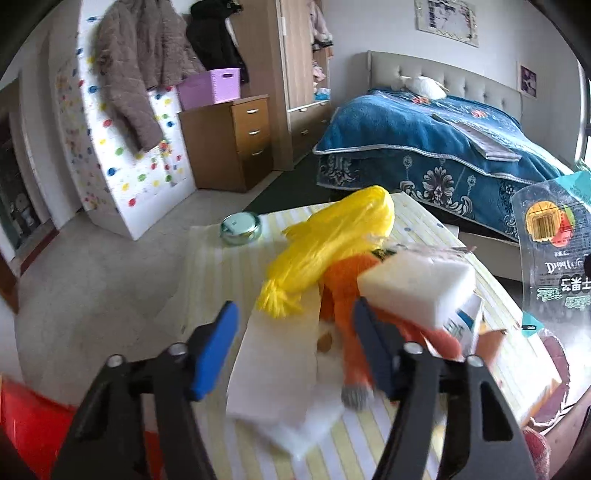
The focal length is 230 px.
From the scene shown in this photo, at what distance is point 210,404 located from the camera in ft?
0.547

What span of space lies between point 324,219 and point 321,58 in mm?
2427

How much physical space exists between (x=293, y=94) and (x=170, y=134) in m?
0.860

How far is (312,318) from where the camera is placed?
0.232m

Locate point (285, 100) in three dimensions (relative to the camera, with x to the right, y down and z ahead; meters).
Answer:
(-0.059, -0.952, 1.233)

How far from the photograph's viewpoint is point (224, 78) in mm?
988

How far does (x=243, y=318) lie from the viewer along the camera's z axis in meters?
0.243

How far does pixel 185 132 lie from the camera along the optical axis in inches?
47.03

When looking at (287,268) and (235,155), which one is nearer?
(287,268)

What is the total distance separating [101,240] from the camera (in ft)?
3.777

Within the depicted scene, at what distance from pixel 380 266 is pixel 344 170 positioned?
0.420 m

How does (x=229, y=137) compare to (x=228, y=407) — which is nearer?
(x=228, y=407)

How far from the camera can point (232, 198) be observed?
1.337 m

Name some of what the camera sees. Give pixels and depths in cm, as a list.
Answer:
- striped worktop (425, 225): 35.2 cm

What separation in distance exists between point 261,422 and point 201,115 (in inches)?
56.06

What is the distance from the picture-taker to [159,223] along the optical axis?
121.0 cm

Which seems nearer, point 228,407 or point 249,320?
point 228,407

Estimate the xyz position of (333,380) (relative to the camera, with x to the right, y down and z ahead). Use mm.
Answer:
(35, 118, 180)
